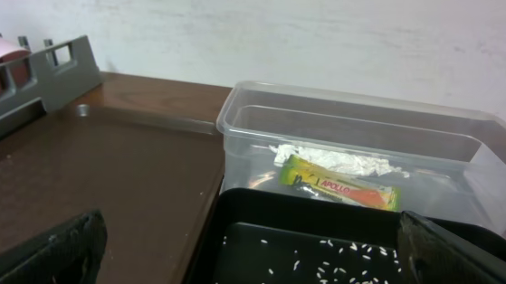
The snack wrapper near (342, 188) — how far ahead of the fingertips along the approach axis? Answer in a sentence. The forward distance from the fingertips along the tool axis to the snack wrapper near (342, 188) is 183 mm.
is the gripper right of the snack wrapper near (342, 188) Nope.
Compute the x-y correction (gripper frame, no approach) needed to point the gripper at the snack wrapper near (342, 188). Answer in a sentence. The alignment correction needed for the snack wrapper near (342, 188) in the gripper's frame is 100 mm to the right and 115 mm down.
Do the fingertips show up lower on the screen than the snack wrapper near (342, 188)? Yep.
